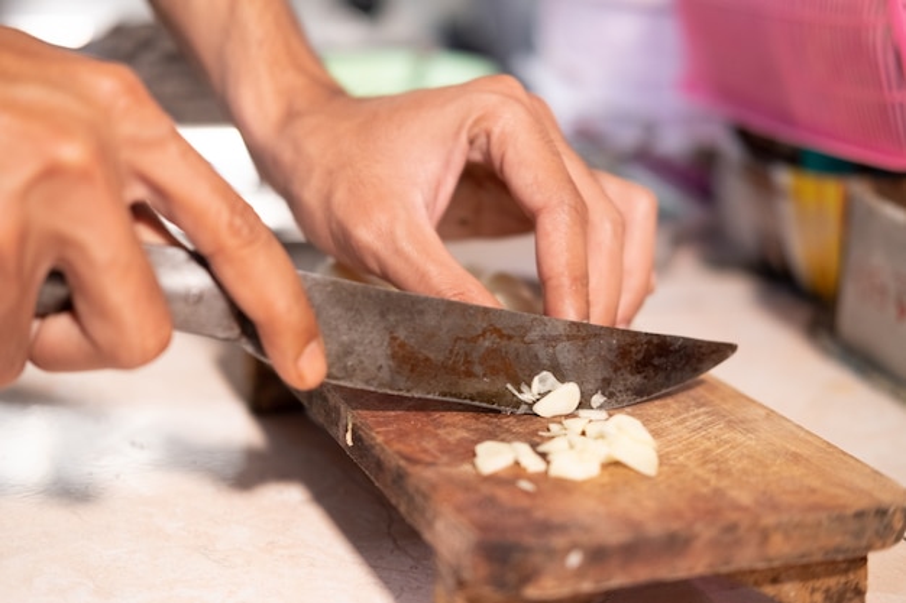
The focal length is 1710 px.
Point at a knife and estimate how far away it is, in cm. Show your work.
Location: (434, 337)
Edge pixels: (47, 285), (730, 355)
Apparent size = √((730 - 47)² + (355 - 285)²) = 687 px
Actual size ≈ 27.0 cm
Depth = focal length × actual size / apparent size = 1710 × 27.0 / 687 = 67.2 cm
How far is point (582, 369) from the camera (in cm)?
68.4
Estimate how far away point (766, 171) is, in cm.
97.9
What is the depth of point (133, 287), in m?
0.592
